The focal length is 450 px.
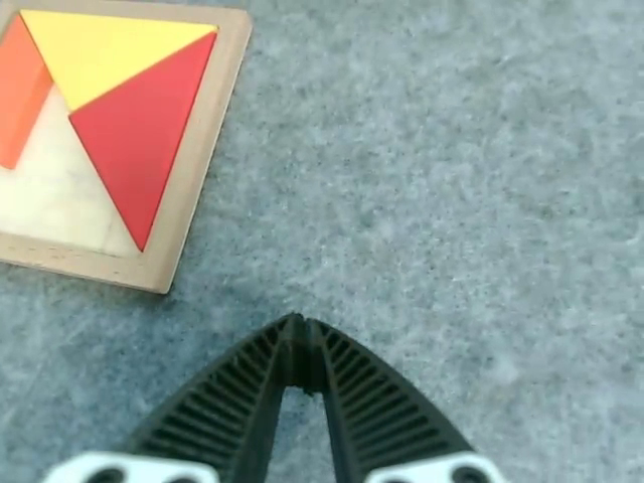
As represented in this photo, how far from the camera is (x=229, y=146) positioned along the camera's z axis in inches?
7.11

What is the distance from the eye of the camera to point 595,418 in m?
0.136

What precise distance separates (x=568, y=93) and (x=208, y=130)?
0.137m

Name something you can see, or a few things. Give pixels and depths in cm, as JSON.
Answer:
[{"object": "square wooden tray", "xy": [190, 200], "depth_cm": 17.0}, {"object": "red triangle", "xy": [141, 141], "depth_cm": 17.4}, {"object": "yellow triangle", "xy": [110, 50], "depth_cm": 19.0}]

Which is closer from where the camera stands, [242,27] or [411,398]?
[411,398]

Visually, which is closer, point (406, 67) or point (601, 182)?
point (601, 182)

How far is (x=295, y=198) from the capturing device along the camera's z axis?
17.0cm

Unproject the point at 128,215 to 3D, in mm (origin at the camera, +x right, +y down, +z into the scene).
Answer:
(-74, -9, 165)

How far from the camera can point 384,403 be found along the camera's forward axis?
93 mm

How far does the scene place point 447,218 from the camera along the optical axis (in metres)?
0.160

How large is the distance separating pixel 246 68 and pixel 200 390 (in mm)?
143

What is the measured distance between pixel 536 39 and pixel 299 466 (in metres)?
0.179

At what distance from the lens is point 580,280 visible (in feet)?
0.489

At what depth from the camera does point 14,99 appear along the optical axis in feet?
0.620

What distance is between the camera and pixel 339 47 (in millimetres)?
189

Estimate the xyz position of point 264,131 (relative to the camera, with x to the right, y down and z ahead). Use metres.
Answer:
(-0.027, -0.044, 0.181)

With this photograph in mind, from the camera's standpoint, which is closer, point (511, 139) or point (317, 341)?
point (317, 341)

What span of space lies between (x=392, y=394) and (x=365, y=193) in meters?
0.087
